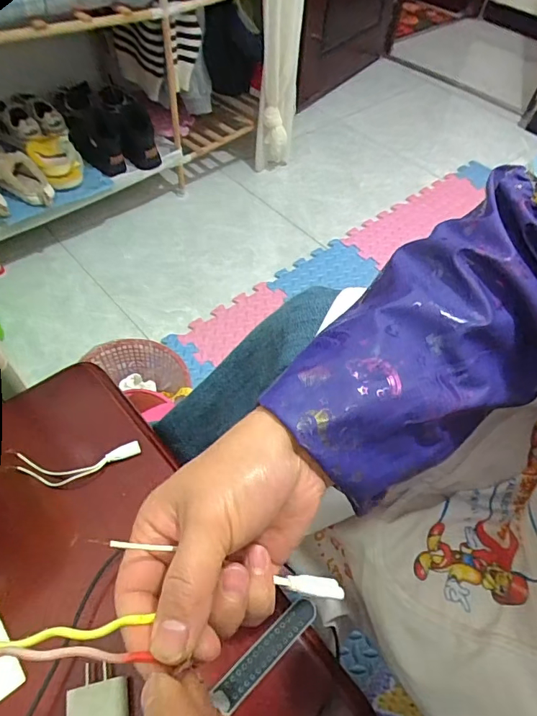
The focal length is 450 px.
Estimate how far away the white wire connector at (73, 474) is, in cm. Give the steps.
Endpoints: (16, 466), (140, 454)
Physical size ≈ 11.9 cm
Size in the image = √((140 - 16)² + (466 - 454)²) = 125 px
Depth = focal length · physical size / size in the image = 450 · 11.9 / 125 = 42.8 cm
